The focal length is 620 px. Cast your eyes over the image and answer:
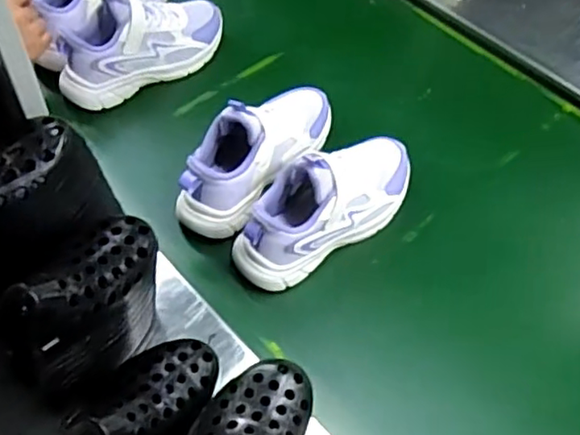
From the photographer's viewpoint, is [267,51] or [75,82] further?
[267,51]

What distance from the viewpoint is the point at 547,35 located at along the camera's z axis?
3.001 ft

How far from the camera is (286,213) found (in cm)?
68.9

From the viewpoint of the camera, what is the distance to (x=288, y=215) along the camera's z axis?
2.252 ft

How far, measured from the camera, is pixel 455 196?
76.5cm

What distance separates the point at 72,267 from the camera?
18.64 inches

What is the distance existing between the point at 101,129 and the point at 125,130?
0.032 meters

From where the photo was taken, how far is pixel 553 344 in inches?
26.52

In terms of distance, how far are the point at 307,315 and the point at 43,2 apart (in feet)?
1.701

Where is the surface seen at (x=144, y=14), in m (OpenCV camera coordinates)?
(-0.185, -0.258, 0.778)

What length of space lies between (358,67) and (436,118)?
5.53 inches

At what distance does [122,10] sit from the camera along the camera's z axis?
2.484ft

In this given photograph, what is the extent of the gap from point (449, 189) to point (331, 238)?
0.187 metres

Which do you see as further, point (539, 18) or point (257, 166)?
point (539, 18)

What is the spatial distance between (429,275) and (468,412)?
0.147 meters

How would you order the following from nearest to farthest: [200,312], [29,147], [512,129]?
1. [29,147]
2. [200,312]
3. [512,129]

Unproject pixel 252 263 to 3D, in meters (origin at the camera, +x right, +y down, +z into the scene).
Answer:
(-0.040, 0.048, 0.659)

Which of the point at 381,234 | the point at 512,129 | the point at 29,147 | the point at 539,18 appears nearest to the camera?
the point at 29,147

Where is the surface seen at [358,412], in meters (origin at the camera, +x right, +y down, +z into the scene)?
(0.073, 0.208, 0.670)

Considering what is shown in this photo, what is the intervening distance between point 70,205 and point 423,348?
15.75 inches

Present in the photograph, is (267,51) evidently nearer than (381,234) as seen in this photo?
No

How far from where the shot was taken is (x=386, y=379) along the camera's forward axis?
0.677 m

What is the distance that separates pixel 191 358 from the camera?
1.702ft
